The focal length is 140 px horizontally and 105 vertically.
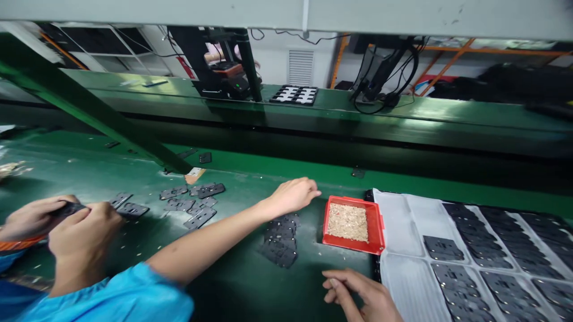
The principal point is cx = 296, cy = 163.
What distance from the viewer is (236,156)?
53.9 centimetres

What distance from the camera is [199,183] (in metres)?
0.45

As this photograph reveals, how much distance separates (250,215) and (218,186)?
0.25 m

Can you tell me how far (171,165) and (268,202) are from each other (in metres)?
0.41

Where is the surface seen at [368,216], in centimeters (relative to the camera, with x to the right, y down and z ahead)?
(19.1, 18.7, 36.9)

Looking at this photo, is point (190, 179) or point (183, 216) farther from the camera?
point (190, 179)

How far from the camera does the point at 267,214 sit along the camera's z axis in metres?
0.25

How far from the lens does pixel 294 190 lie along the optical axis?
0.921 feet

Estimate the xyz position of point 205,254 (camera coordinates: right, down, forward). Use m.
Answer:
(-0.140, 0.184, 0.211)

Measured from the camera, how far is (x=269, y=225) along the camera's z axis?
35.5 centimetres

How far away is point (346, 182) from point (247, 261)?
1.231ft

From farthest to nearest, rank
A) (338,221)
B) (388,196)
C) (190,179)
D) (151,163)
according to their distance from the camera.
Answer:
1. (151,163)
2. (190,179)
3. (388,196)
4. (338,221)

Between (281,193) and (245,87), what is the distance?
95.3cm

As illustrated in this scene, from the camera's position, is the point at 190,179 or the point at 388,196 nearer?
the point at 388,196

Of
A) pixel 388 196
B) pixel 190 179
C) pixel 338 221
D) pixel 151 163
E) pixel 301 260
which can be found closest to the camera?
pixel 301 260

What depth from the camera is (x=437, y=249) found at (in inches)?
12.54

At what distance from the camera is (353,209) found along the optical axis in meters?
0.39

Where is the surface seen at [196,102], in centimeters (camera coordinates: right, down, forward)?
(-68.2, -54.4, 94.1)

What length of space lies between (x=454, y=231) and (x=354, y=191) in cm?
25.7

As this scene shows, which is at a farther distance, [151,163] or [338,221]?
[151,163]

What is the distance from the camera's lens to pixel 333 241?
12.92 inches

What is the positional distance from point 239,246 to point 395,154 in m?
0.68

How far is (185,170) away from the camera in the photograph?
46.7cm
